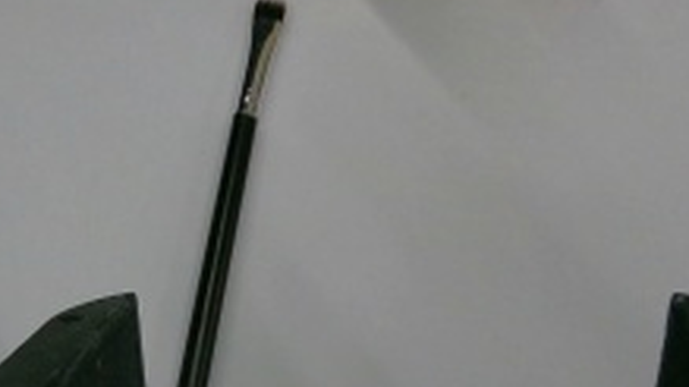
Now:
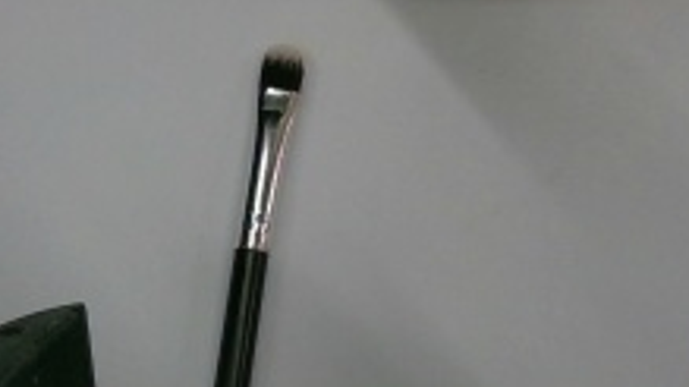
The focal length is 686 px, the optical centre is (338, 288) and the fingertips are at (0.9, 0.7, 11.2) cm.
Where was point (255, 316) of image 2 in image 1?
[246, 162]
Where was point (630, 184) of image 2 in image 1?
[524, 109]
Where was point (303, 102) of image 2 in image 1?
[285, 30]
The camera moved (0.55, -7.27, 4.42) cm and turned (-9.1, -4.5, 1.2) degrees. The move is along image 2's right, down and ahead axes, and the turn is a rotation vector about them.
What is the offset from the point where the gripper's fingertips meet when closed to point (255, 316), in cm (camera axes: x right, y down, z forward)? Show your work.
In image 1: (246, 162)
Lens distortion: small
Corrected for the turn = (246, 162) rotated by (9.1, 4.5, -1.2) degrees = (294, 48)
Disparity in y = 48 − 316 = -268 px
Pixels from centre = 48 − 288 = -240 px
Depth = (focal length × move down − pixels from centre × move ahead) / disparity = (686 × (-7.27) − (-240) × 4.42) / (-268) = (-4987.22 − (-1060.8)) / (-268) = -3926.42 / (-268) = 14.7 cm
Right of the camera = (x − centre x) × depth / focal length = (255 − 338) × 14.7 / 686 = -1.8 cm
Down from the camera = (y − centre y) × depth / focal length = (316 − 288) × 14.7 / 686 = 0.6 cm
Offset = (right, down, depth) − fingertips = (-1.8, 0.6, 14.7) − (0.9, 0.7, 11.2) = (-2.7, -0.1, 3.5) cm
Is that point where the fingertips would close? no
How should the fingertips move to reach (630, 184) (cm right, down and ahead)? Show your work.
In image 1: (524, 109)
Lens distortion: small
Corrected for the turn = (524, 109) rotated by (9.1, 4.5, -1.2) degrees = (591, -25)
Disparity in y = -25 − 184 = -209 px
Pixels from centre = -25 − 288 = -313 px
Depth = (focal length × move down − pixels from centre × move ahead) / disparity = (686 × (-7.27) − (-313) × 4.42) / (-209) = (-4987.22 − (-1383.46)) / (-209) = -3603.76 / (-209) = 17.2 cm
Right of the camera = (x − centre x) × depth / focal length = (630 − 338) × 17.2 / 686 = 7.3 cm
Down from the camera = (y − centre y) × depth / focal length = (184 − 288) × 17.2 / 686 = -2.6 cm
Offset = (right, down, depth) − fingertips = (7.3, -2.6, 17.2) − (0.9, 0.7, 11.2) = (6.4, -3.3, 6.0) cm
Is that point where the fingertips would close? no
